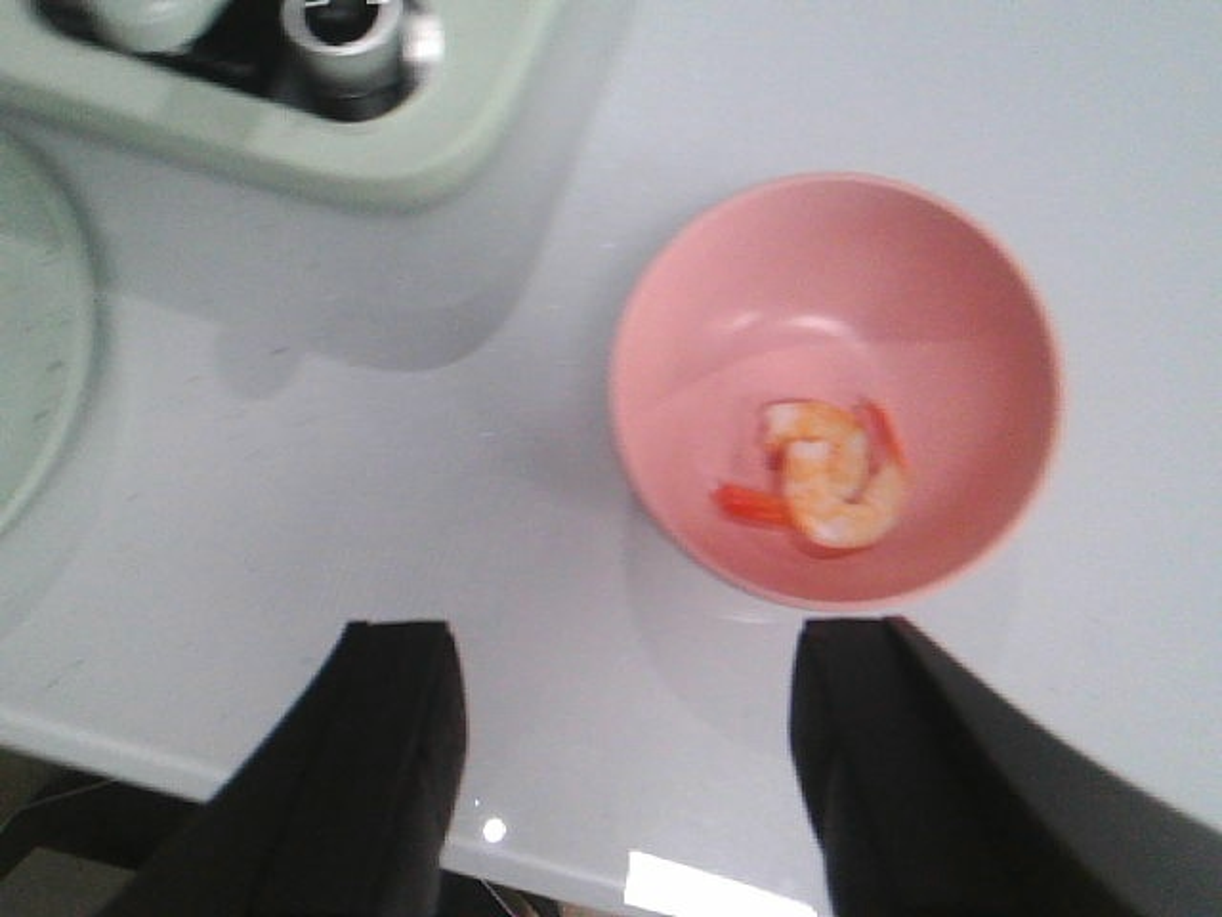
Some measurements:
(1) Wider than 0.08m? I mean the pink bowl.
Solution: Yes.
(2) Can you tell how far the pink bowl is from the camera? Tell me briefly.
Solution: Around 0.322m.
